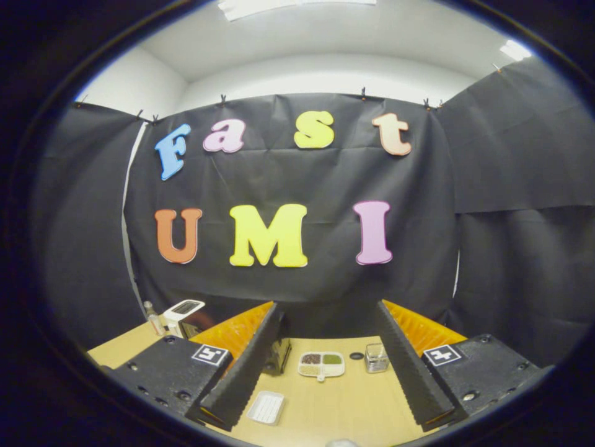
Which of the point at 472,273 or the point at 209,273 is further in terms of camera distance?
the point at 209,273

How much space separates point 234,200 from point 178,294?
0.649 meters

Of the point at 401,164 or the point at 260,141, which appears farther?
the point at 260,141

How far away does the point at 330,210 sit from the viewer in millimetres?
852

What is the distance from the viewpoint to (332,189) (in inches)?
33.77

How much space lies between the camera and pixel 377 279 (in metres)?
0.778

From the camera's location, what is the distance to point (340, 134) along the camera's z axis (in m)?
0.869

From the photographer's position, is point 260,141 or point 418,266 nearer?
point 418,266

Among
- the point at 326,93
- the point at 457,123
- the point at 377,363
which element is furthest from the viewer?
the point at 326,93

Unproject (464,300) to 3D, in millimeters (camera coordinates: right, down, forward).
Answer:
(748, 417, 604)

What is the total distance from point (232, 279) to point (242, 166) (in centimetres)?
60.8

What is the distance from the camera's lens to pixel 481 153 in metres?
0.517

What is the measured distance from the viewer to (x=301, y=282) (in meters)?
0.823

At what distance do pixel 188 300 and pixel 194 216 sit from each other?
48.2cm

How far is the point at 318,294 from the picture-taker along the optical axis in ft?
2.627

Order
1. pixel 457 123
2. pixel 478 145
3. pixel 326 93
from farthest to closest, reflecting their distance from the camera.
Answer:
pixel 326 93 > pixel 457 123 > pixel 478 145

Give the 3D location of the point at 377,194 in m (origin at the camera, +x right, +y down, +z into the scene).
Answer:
(0.341, -0.149, 0.809)

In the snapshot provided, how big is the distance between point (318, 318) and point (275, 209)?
23.13 inches

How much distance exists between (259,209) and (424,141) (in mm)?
907

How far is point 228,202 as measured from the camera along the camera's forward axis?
91.6 centimetres

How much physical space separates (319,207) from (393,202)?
0.324m

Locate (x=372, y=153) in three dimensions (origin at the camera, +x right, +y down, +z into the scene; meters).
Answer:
(0.336, -0.378, 0.831)

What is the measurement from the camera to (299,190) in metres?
0.882
